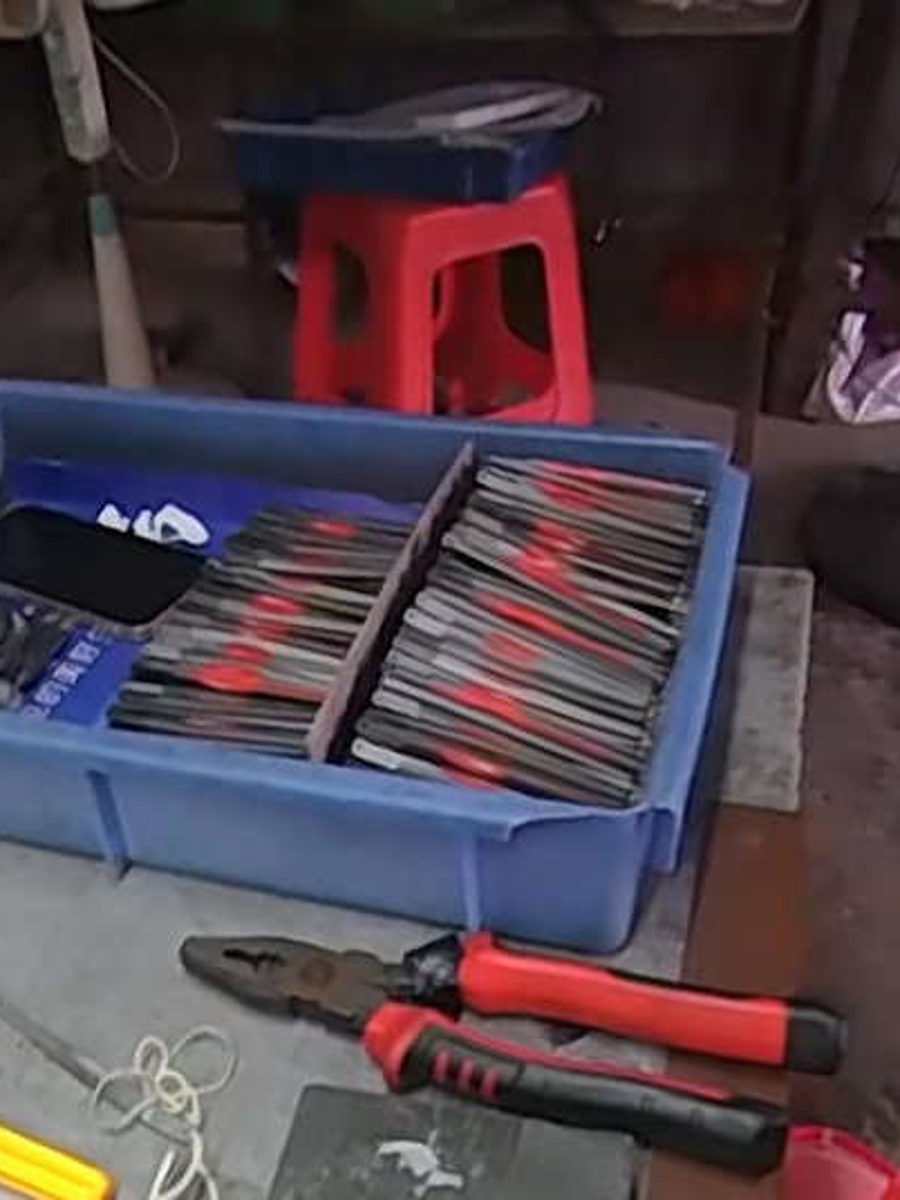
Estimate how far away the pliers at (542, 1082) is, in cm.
47.7
